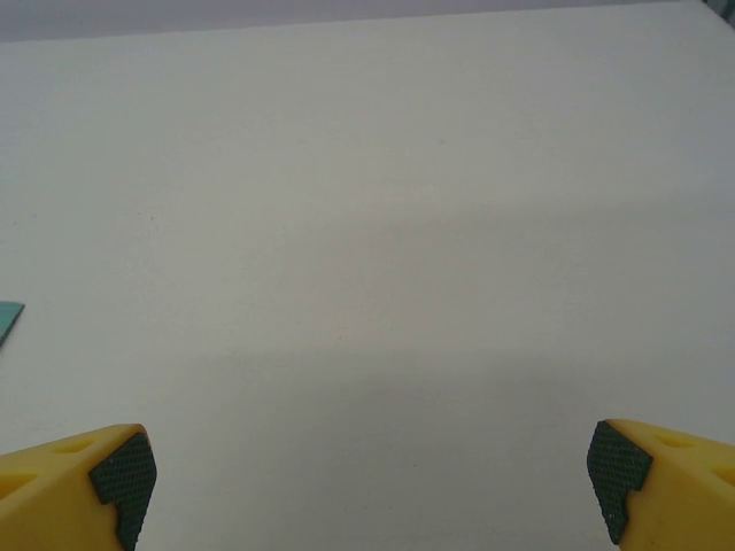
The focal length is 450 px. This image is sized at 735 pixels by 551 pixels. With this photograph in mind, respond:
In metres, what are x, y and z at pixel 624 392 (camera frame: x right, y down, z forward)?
(0.093, 0.043, 0.162)

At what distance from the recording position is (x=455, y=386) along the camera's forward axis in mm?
167

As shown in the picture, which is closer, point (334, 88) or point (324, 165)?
point (324, 165)

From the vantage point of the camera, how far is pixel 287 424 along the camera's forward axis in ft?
0.53

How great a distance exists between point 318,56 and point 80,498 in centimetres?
33.2

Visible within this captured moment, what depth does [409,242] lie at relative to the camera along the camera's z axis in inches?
8.39

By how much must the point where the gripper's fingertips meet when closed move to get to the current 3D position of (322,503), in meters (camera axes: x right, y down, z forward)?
(-0.017, 0.038, 0.051)

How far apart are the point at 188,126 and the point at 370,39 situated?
16.0cm

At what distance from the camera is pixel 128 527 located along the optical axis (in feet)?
0.28

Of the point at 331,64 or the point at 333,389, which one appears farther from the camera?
the point at 331,64

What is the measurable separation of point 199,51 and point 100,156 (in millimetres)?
137

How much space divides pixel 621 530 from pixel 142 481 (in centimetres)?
9.5

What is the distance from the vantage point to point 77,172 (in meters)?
0.26

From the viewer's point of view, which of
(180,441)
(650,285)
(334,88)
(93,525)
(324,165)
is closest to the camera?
(93,525)

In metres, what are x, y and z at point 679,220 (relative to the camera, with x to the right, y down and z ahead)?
(0.148, -0.026, 0.213)

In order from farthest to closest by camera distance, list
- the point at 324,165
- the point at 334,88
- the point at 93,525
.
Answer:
the point at 334,88, the point at 324,165, the point at 93,525

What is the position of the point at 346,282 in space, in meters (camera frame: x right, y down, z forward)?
(-0.011, 0.004, 0.200)

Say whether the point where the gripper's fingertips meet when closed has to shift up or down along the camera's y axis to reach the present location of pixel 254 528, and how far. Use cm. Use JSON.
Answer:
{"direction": "down", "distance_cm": 4.5}

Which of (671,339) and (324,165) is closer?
(671,339)

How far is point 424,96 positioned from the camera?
0.29 m

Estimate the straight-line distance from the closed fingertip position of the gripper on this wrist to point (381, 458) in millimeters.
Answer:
65

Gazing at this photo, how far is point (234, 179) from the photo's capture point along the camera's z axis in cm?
25.1

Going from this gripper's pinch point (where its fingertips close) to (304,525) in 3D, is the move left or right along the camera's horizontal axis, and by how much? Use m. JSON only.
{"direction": "left", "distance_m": 0.022}

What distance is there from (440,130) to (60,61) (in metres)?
0.31

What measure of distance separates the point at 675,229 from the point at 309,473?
0.644 ft

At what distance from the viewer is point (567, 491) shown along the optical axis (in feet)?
0.47

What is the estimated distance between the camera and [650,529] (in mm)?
76
